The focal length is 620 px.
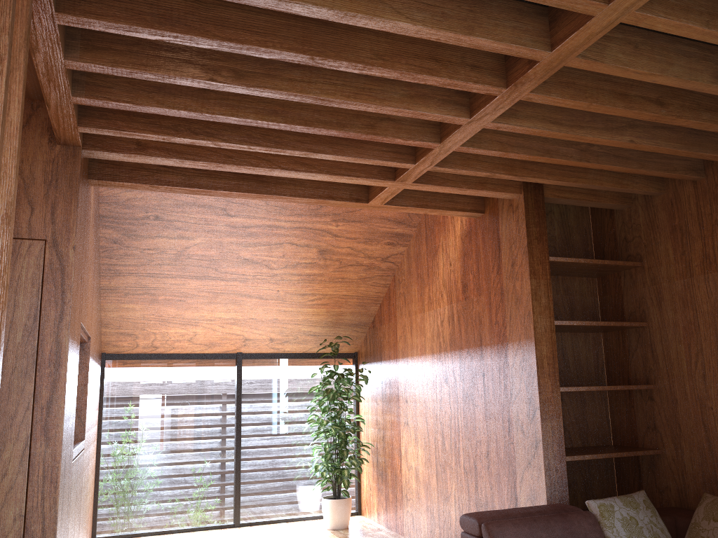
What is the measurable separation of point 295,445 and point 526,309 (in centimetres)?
317

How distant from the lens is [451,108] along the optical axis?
263 centimetres

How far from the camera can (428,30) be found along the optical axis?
199 cm

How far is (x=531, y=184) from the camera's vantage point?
3.71m

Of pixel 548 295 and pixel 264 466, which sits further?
pixel 264 466

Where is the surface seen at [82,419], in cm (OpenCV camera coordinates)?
(-180, 92, 390)

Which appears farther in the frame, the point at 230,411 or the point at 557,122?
the point at 230,411

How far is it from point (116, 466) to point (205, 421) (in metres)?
0.82

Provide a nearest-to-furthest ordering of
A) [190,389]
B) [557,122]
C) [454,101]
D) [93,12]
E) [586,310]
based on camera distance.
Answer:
[93,12], [454,101], [557,122], [586,310], [190,389]

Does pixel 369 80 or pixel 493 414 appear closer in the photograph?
pixel 369 80

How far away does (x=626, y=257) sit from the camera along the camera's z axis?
158 inches

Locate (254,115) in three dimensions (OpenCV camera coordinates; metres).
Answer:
(-0.48, -0.66, 2.61)

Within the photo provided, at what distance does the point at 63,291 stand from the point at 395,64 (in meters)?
1.71

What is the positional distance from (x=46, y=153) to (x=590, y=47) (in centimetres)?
231

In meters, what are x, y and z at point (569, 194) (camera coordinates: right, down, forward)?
(1.23, -0.48, 3.82)

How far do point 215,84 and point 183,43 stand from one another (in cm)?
28

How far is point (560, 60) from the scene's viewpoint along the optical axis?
2.19 meters

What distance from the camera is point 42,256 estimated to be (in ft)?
8.83

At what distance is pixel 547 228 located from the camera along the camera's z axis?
421cm

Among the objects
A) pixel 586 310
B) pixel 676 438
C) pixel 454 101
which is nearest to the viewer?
pixel 454 101

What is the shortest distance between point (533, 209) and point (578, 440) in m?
1.52

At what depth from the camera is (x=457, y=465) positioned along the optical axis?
14.0ft

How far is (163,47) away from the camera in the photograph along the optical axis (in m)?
2.24
